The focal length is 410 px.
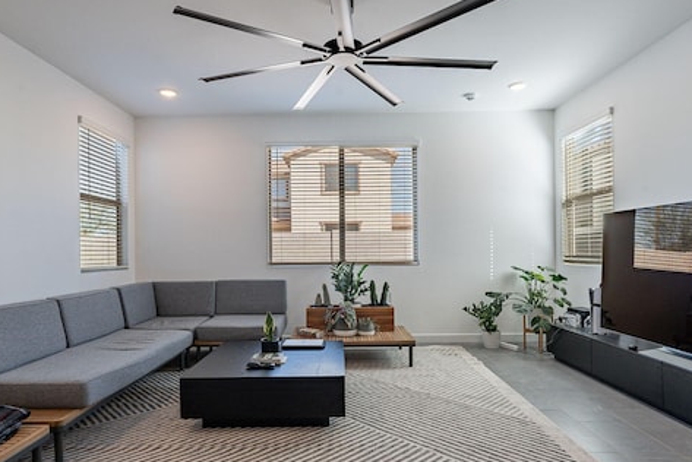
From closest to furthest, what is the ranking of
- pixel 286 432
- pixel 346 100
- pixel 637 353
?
pixel 286 432 → pixel 637 353 → pixel 346 100

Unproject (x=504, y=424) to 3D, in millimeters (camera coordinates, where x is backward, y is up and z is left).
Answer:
(-2682, -1299, -1052)

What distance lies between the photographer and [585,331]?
4.00 metres

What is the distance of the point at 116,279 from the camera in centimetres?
467

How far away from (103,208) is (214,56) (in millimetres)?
2286

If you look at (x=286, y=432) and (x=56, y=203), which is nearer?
(x=286, y=432)

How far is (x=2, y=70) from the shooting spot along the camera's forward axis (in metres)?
3.16

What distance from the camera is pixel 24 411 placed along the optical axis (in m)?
2.02

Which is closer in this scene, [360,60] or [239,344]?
[360,60]

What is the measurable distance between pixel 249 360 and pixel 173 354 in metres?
0.87

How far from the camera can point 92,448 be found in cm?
234

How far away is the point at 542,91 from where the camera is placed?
4.61 meters

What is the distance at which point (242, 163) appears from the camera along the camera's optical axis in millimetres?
5221

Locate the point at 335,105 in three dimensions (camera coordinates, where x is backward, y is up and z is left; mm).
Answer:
(-4960, 1498, 132)

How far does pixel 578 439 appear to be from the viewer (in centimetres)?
248

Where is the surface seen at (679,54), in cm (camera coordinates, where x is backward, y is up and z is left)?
(-329, 136, -258)

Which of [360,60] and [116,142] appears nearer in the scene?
[360,60]

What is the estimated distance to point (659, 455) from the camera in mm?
2262

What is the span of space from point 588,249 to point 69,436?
4.98 meters

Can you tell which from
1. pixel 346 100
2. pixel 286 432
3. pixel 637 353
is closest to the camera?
pixel 286 432

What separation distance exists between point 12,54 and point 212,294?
2.87 metres

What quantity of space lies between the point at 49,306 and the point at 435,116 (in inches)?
180

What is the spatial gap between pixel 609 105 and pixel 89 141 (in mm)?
5348
